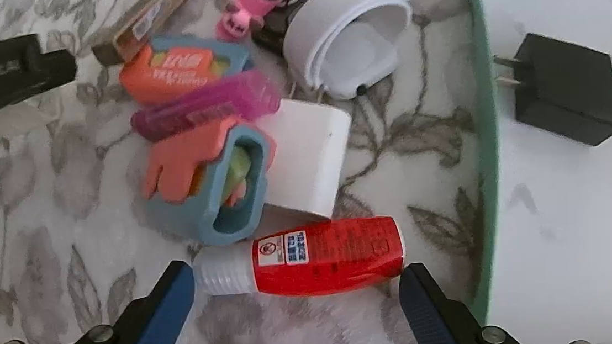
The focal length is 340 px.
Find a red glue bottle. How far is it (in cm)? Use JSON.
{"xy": [328, 257], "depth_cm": 11.3}
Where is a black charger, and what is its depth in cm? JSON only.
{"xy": [564, 85], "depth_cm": 10.8}
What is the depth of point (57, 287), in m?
0.156
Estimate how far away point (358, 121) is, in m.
0.152
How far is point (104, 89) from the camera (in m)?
0.184
